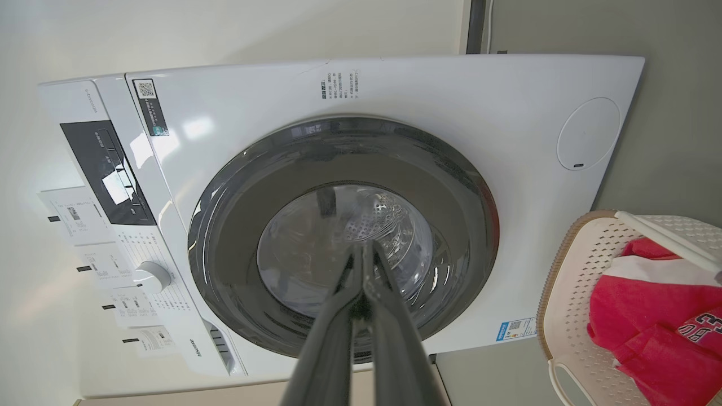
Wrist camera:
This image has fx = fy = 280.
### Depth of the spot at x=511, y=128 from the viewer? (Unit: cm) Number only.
40.9

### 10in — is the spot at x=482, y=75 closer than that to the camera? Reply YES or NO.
NO

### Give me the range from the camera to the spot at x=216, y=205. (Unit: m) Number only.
0.378

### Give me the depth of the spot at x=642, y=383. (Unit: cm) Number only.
36.8

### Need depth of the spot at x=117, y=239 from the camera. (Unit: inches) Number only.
19.3

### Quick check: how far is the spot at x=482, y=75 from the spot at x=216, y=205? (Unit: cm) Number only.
40.6

